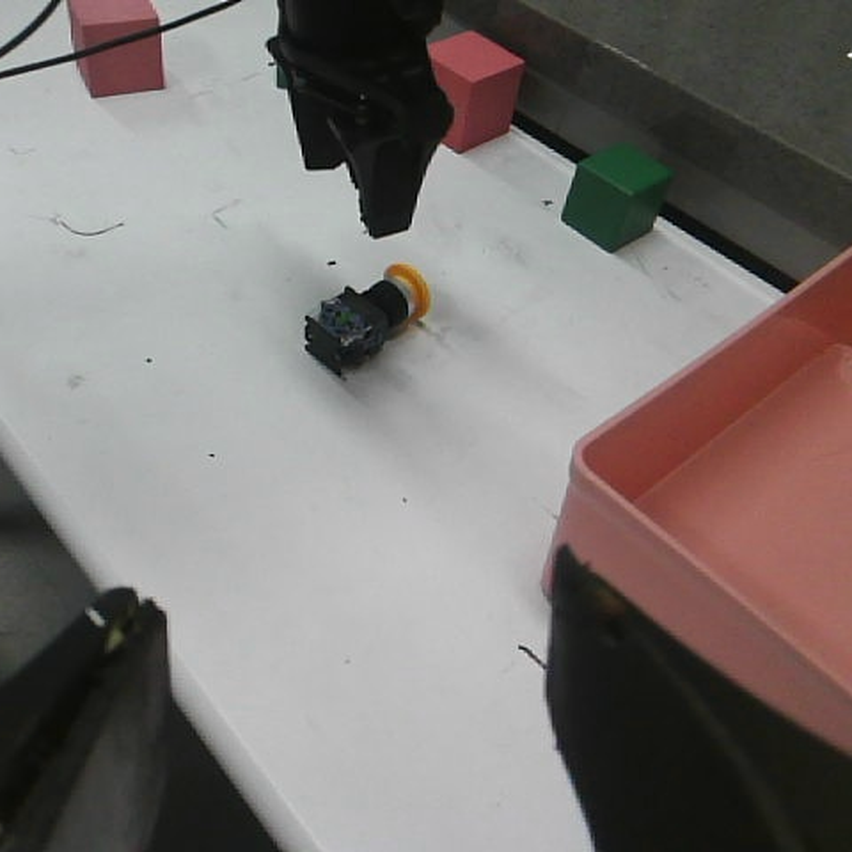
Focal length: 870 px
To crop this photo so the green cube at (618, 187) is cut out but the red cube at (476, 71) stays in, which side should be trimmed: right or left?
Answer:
Right.
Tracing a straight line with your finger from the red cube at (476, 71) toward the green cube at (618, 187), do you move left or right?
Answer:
Right.
